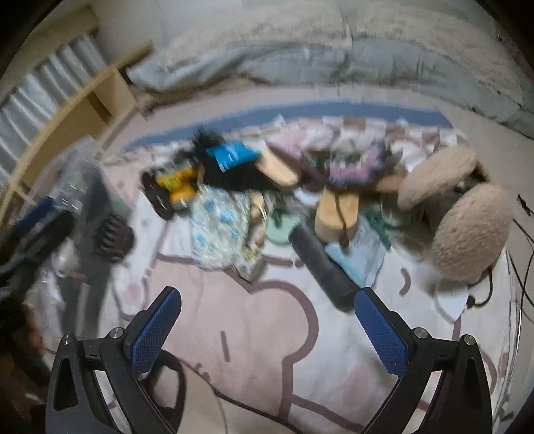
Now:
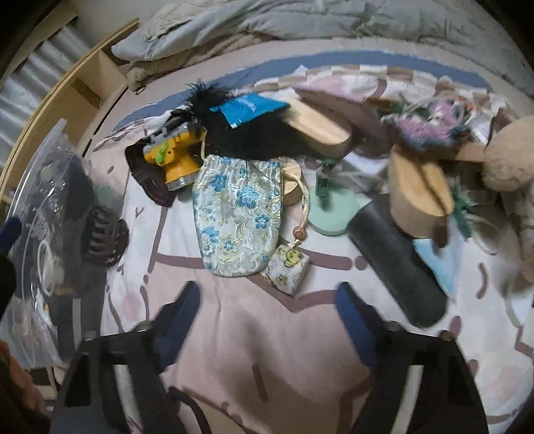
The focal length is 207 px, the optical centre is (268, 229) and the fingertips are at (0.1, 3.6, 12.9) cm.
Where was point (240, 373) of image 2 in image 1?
[211, 339]
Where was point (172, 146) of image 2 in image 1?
[179, 177]
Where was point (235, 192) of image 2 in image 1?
[220, 213]
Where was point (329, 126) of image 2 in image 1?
[287, 171]
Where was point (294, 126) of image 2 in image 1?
[262, 171]
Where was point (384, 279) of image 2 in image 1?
[313, 273]
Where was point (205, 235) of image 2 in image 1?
[197, 241]
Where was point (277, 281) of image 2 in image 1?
[240, 270]
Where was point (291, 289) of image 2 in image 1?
[248, 276]
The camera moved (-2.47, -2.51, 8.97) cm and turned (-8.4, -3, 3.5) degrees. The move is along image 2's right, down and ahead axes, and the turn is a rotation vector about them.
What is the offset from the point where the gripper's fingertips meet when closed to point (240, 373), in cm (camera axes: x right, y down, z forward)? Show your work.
In image 1: (211, 339)
Lens distortion: too large to triangulate
Depth ≈ 15.1 cm
Right of the camera ≈ -2.6 cm
Down from the camera ≈ 12.8 cm
From the fingertips = (right, down, depth) - fingertips = (-2.6, 12.8, 15.1) - (0.1, 3.6, 12.9) = (-2.7, 9.2, 2.2) cm
Is that point where the fingertips would close? no
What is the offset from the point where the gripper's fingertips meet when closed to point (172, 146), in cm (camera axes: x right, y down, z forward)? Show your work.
In image 1: (179, 177)
Lens distortion: too large to triangulate
Depth ≈ 19.3 cm
Right of the camera ≈ -10.5 cm
Down from the camera ≈ -9.1 cm
From the fingertips = (right, down, depth) - fingertips = (-10.5, -9.1, 19.3) - (0.1, 3.6, 12.9) = (-10.6, -12.7, 6.4) cm
Is that point where the fingertips would close? no
